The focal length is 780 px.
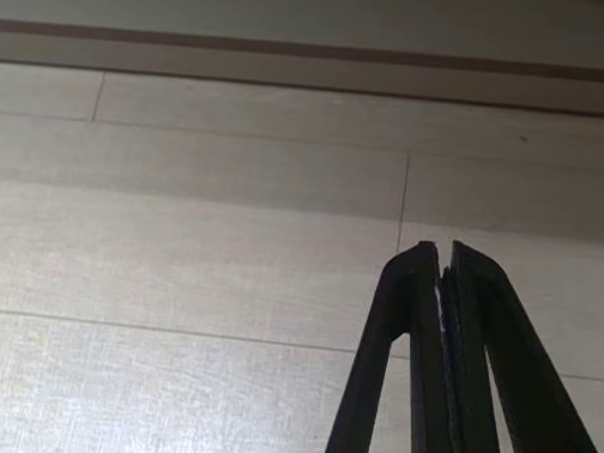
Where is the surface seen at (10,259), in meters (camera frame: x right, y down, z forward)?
(-0.263, 0.031, 0.735)

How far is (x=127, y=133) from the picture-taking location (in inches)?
30.31

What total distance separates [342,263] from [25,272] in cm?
28.7

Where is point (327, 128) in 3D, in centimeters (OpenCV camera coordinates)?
(2.6, -9.1, 74.8)

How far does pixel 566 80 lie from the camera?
2.213 feet

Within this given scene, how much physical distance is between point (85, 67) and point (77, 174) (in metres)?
0.109

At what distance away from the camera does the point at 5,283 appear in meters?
0.727

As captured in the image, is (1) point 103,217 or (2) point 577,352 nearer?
(2) point 577,352

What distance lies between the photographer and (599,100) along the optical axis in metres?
0.692

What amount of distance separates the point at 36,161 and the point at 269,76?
23.4 centimetres

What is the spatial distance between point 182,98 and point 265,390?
0.972ft

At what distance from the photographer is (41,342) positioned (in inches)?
27.65

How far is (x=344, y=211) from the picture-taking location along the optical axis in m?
0.716

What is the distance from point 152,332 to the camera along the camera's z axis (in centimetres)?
69.4

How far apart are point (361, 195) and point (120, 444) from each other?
11.93 inches

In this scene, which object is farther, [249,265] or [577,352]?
[249,265]

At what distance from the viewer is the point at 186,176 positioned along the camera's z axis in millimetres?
747

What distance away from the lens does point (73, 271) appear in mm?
724

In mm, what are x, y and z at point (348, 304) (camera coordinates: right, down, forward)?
(42, 69, 683)

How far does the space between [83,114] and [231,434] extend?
0.344 meters
